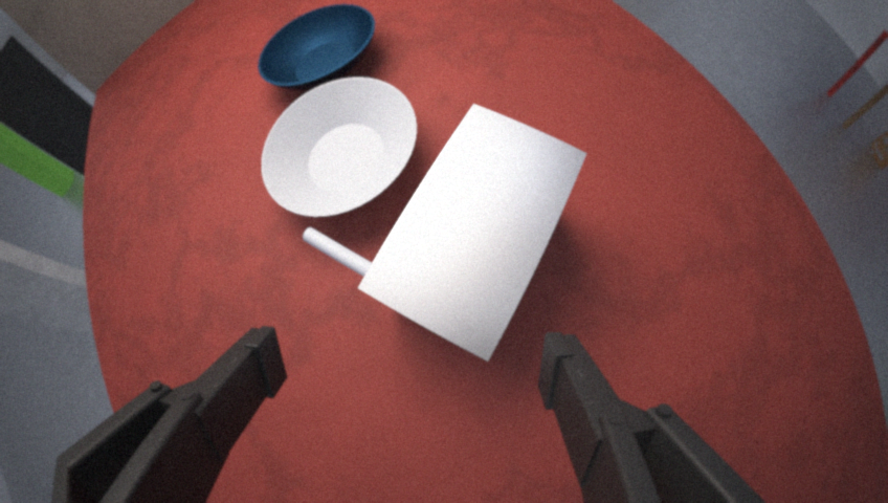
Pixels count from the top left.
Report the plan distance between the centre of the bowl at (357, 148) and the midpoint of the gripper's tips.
16.8 cm.
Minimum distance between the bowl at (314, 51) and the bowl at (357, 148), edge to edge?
1.0 cm.
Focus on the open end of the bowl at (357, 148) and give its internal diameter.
12.3 cm.
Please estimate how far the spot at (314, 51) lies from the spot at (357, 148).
15.8 cm.
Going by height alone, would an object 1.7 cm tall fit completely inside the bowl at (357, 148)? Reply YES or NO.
YES.
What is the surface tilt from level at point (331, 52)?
0 degrees.
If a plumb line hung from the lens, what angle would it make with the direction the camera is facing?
17 degrees.
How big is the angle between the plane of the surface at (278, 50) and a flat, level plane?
58 degrees.
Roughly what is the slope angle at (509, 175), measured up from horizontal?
0 degrees.
